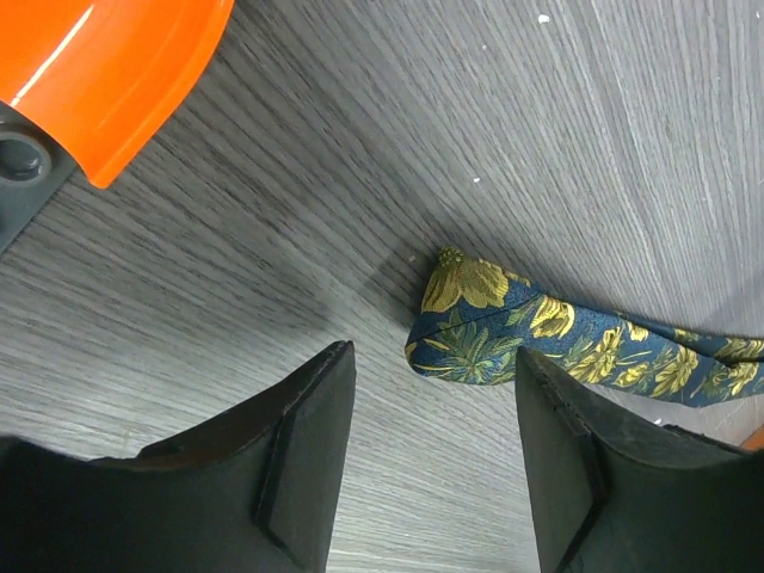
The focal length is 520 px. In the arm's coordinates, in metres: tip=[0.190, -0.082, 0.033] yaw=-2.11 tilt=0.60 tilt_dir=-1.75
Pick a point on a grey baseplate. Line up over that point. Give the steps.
Grey baseplate: pixel (4, 166)
Where the gripper would land: (432, 351)
Offset right in the picture: about -0.074 m
Offset up in the picture: about 0.071 m
Picture right, in the arm's axes = (cos(yaw), sin(yaw)) = (cos(-2.11), sin(-2.11)) = (-0.513, -0.858)
Picture up, in the arm's axes = (-sin(yaw), cos(yaw)) = (0.858, -0.513)
Move = offset right * picture right + offset up * picture up = -0.074 * (-0.513, -0.858) + 0.071 * (0.858, -0.513) = (0.099, 0.027) m
Target = tip + move = (0.190, -0.082) + (0.099, 0.027) = (0.289, -0.055) m
Distance to move = sqrt(0.099^2 + 0.027^2) = 0.103 m
Lined up to begin with (within 0.02 m)? 0.103 >= 0.02, so no
